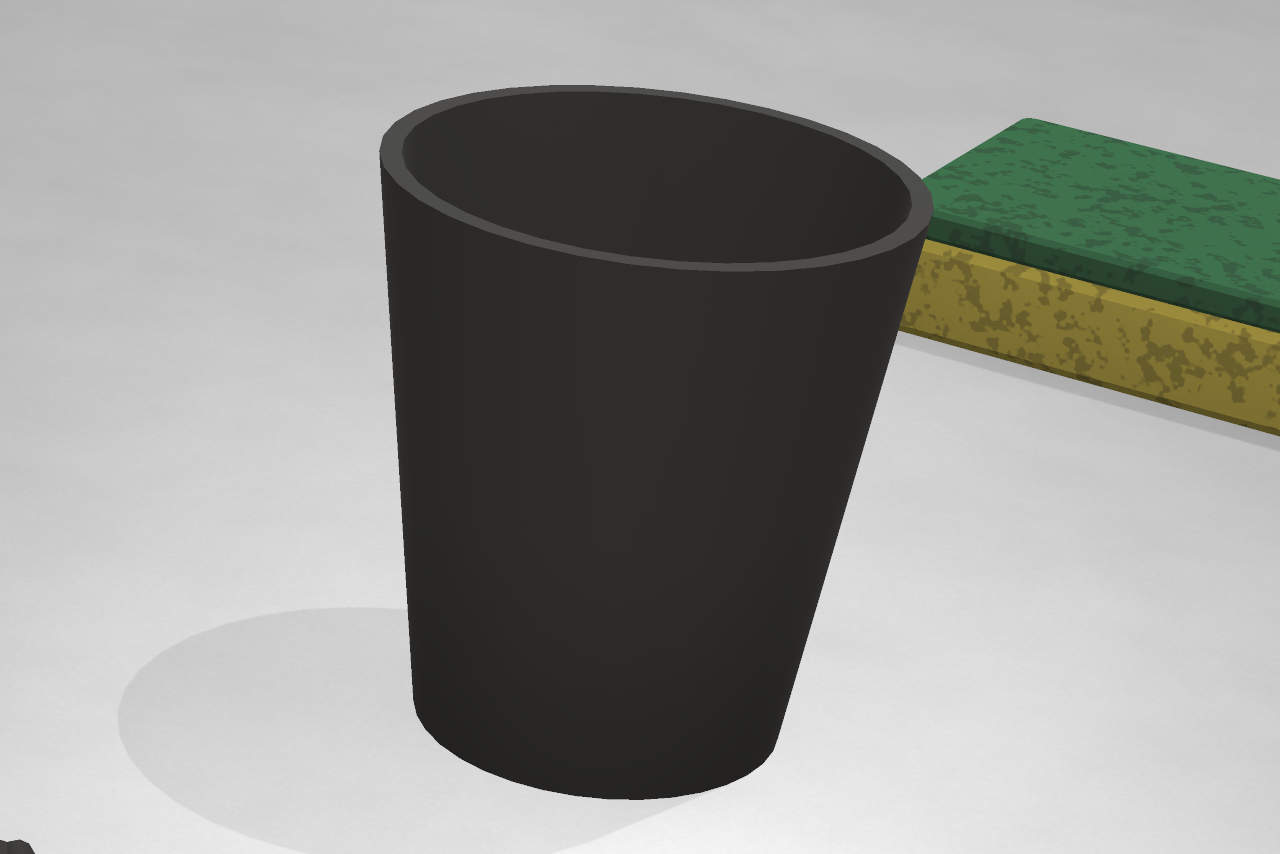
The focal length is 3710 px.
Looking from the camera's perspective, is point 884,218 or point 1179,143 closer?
point 884,218

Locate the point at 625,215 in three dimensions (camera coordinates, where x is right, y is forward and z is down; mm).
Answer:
(-2, 543, -31)

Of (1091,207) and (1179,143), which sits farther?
(1179,143)

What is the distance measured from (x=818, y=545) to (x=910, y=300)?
0.613ft

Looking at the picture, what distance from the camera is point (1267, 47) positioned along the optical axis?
0.91 m

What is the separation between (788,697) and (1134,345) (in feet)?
0.55

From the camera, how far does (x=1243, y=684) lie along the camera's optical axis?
0.57m

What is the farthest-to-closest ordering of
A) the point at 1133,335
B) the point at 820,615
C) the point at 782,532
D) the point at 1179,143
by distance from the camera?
the point at 1179,143, the point at 1133,335, the point at 820,615, the point at 782,532

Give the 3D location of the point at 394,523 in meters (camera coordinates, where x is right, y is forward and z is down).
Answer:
(-0.039, 0.592, 0.015)

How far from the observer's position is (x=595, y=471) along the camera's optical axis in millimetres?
488

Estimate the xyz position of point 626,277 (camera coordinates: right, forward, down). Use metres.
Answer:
(-0.002, 0.473, -0.019)

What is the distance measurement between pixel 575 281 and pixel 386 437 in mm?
154

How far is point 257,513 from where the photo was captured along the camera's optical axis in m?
0.59

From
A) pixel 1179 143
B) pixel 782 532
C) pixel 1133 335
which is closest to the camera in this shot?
pixel 782 532

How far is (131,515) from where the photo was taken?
0.58 metres

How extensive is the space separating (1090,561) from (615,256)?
16.0cm

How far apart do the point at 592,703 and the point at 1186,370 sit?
20.0cm

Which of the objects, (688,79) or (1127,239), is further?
(688,79)

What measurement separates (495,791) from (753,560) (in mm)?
49

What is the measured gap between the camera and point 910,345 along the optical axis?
2.265 ft

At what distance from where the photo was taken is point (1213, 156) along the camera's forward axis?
81.9 cm

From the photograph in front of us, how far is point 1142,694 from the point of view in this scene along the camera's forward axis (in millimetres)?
563

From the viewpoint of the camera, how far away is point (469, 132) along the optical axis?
0.53m
